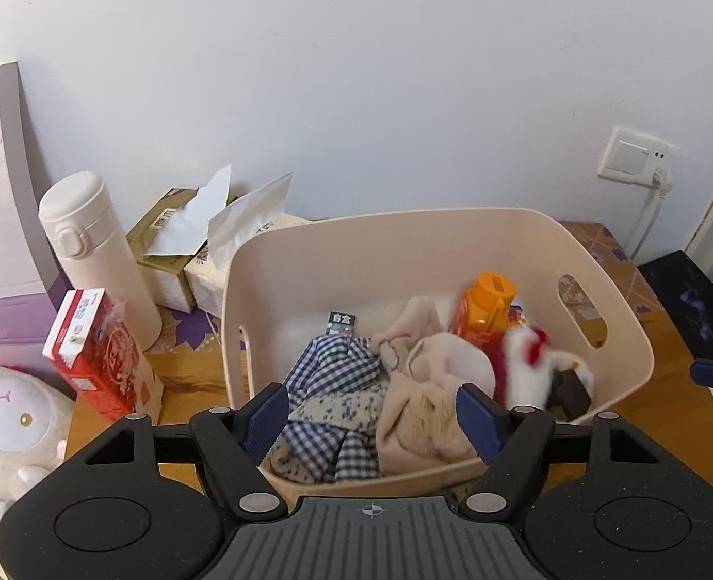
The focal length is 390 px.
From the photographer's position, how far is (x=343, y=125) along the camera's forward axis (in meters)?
0.41

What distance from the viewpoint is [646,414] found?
0.941ft

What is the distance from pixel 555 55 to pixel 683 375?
15.06 inches

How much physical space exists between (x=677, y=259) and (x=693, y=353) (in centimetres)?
22.5

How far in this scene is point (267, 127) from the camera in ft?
1.33

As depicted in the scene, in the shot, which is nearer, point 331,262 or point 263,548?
point 263,548

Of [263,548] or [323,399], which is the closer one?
[263,548]

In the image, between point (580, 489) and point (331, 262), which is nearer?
point (580, 489)

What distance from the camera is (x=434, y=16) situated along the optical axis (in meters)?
0.31

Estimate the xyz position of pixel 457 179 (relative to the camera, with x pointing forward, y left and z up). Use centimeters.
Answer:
(44.5, -12.2, 13.5)

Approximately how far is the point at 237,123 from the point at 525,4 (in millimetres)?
346

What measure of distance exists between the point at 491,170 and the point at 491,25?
181 mm

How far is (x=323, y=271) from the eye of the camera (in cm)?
32.2

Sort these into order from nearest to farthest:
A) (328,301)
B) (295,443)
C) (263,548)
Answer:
1. (263,548)
2. (295,443)
3. (328,301)

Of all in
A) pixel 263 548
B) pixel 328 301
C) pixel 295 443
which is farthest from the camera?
pixel 328 301

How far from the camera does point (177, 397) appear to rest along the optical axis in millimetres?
319

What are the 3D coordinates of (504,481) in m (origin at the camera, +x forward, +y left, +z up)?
(0.064, -0.029, -0.037)

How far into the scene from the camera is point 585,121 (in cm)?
36.6

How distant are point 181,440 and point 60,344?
18.8 centimetres

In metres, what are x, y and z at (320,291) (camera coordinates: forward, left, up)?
(0.334, 0.031, -0.001)

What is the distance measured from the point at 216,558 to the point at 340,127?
0.43m

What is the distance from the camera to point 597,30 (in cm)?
28.1

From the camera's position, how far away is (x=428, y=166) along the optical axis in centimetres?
43.5
